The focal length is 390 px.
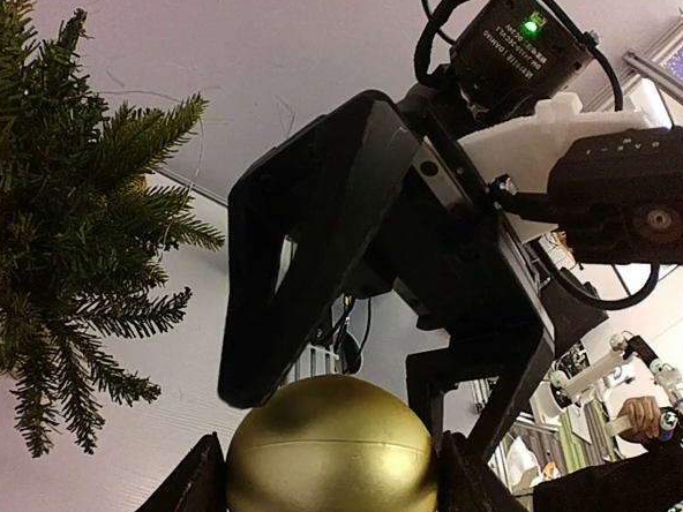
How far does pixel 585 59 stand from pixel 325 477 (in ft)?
0.60

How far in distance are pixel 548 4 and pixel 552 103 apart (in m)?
0.06

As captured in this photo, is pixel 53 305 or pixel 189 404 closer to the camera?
pixel 53 305

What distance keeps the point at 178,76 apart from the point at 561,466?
3476 mm

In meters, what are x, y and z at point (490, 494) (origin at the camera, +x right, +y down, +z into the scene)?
(0.030, 0.047, 0.064)

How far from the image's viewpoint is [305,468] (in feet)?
0.23

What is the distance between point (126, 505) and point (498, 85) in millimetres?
499

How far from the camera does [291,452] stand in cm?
7.3

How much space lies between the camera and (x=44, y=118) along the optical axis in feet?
0.48

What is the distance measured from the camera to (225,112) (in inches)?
25.08

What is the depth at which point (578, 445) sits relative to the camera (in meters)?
2.96

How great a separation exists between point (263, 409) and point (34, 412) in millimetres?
220

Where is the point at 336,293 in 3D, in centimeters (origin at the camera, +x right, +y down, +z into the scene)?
(-0.1, 0.8, 8.7)

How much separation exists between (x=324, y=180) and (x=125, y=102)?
2.236 ft

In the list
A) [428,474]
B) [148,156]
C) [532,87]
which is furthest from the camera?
[148,156]

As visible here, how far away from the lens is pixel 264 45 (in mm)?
561

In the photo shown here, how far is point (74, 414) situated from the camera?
0.22m

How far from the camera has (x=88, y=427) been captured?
0.22m

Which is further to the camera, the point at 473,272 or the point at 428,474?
the point at 473,272

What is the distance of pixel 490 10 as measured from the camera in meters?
0.14

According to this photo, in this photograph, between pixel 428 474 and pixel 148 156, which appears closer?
pixel 428 474

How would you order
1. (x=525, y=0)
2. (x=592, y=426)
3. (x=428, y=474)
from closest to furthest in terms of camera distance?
(x=428, y=474) < (x=525, y=0) < (x=592, y=426)

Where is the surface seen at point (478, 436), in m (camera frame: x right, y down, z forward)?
(0.048, 0.064, 0.123)
